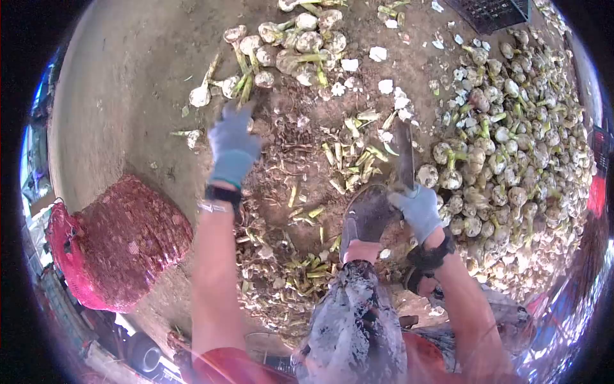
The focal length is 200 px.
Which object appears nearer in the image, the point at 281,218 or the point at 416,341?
the point at 416,341

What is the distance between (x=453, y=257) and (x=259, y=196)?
45.4 cm

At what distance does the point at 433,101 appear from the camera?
398 millimetres

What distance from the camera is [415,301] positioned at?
25.63 inches

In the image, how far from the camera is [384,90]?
387 millimetres

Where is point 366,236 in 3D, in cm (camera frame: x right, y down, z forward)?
(11.2, 9.7, 47.5)

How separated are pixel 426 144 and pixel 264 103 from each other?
40.9 centimetres

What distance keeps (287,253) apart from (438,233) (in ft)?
1.29

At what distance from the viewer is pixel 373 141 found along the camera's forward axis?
1.465 ft

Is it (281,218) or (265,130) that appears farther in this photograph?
(281,218)

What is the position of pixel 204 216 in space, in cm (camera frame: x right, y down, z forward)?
(-17.8, 3.0, 26.4)

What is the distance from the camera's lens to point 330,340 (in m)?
0.17

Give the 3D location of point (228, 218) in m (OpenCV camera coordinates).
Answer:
(-0.147, 0.035, 0.289)

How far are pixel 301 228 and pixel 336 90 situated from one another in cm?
35.7

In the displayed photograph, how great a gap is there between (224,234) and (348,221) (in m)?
0.29

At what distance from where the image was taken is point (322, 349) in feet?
0.56

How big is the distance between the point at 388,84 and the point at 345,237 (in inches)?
15.32

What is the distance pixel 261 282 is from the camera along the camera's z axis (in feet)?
1.78

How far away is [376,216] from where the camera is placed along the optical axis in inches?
18.36

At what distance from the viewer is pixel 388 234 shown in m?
0.54
